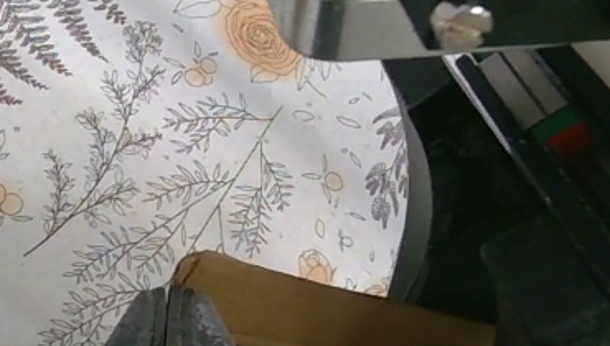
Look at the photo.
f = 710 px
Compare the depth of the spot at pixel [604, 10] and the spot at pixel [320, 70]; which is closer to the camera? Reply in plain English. Depth-wise, of the spot at pixel [604, 10] and the spot at pixel [320, 70], the nearer is the spot at pixel [604, 10].
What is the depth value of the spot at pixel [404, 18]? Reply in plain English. Looking through the camera, the spot at pixel [404, 18] is about 8.7 cm away.
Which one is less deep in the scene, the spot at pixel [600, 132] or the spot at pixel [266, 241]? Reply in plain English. When the spot at pixel [600, 132] and the spot at pixel [266, 241] are compared by distance to the camera, the closer is the spot at pixel [600, 132].
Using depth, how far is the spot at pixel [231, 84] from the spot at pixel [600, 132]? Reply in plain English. Straight-line distance, the spot at pixel [231, 84] to the spot at pixel [600, 132]: 21.6 cm.
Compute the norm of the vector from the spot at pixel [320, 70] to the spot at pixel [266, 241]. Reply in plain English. The real-world distance between the spot at pixel [320, 70] and the spot at pixel [266, 241] is approximately 9.8 cm.
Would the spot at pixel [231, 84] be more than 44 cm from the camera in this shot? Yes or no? No.
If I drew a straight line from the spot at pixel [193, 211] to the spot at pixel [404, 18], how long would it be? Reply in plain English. A straight line from the spot at pixel [193, 211] to the spot at pixel [404, 18] would be 20.3 cm long.
